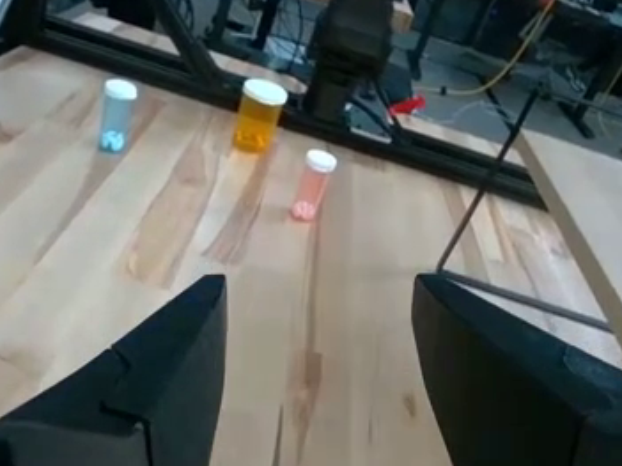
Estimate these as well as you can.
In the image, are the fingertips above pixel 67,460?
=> Yes
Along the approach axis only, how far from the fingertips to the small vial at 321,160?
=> Approx. 395 mm
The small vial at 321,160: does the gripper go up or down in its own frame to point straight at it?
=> Down
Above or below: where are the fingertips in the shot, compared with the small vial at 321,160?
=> Below
